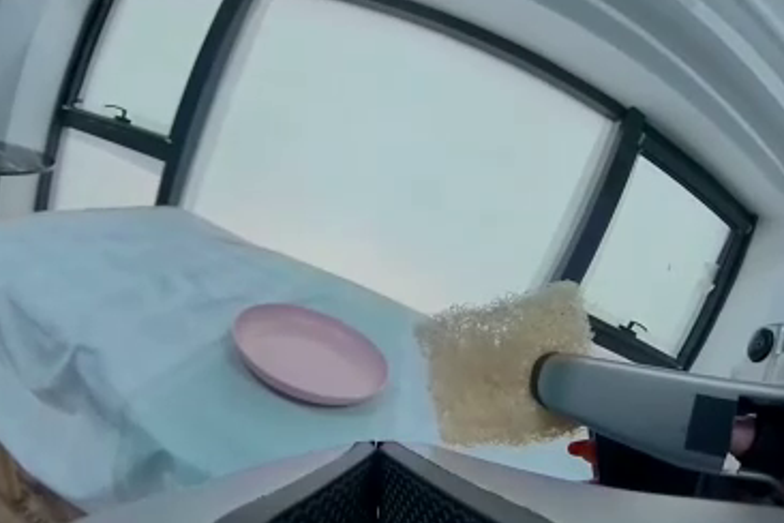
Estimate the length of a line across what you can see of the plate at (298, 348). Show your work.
Physical size: about 24.2 cm
Edges: (234, 329), (383, 382)
Apparent size = sqrt((383 - 234)^2 + (382 - 329)^2) = 158 px
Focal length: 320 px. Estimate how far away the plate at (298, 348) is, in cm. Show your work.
Distance = focal length * physical size / apparent size = 320 * 24.2 / 158 = 49.0 cm
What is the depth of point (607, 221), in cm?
113.6
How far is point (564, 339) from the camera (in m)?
0.127
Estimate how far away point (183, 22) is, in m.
1.153
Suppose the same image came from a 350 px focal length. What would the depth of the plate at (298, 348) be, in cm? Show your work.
Distance = focal length * physical size / apparent size = 350 * 24.2 / 158 = 53.6 cm
